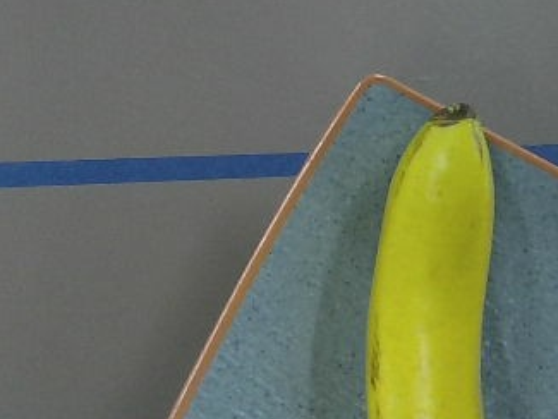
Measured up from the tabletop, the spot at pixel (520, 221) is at 5.2cm.
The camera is 32.8cm above the tabletop.
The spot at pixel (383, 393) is 6.4cm above the tabletop.
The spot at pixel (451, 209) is 7.8cm above the tabletop.
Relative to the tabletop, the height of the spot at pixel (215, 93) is 0.0cm.
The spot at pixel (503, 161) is 5.6cm above the tabletop.
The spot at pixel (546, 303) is 4.5cm above the tabletop.
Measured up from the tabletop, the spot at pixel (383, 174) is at 5.3cm.
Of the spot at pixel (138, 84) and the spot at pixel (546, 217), the spot at pixel (546, 217) is higher.
